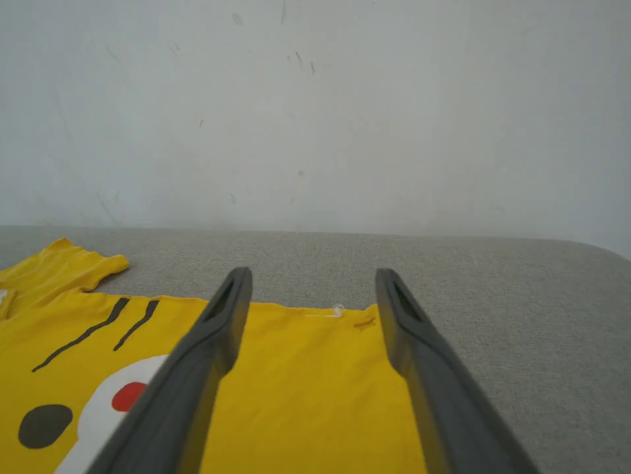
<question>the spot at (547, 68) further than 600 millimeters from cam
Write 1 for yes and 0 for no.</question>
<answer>0</answer>
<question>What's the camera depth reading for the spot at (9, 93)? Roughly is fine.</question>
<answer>Roughly 525 millimeters from the viewpoint.</answer>
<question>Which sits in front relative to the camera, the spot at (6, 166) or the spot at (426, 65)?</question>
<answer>The spot at (426, 65), by the look of it.</answer>
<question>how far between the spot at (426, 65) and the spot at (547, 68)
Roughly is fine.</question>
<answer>Roughly 155 millimeters.</answer>
